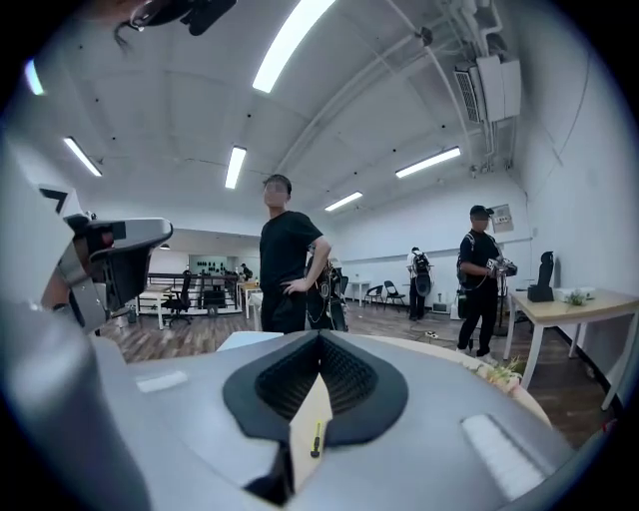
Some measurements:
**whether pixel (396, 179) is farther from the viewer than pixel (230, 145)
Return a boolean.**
True

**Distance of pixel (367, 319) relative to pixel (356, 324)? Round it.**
43 centimetres

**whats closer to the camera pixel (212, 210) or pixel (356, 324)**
Pixel (356, 324)

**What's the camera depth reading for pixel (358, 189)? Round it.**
417 centimetres

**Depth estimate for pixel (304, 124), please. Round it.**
218 centimetres

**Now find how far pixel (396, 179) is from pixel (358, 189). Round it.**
111 centimetres

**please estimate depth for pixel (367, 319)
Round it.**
328 centimetres

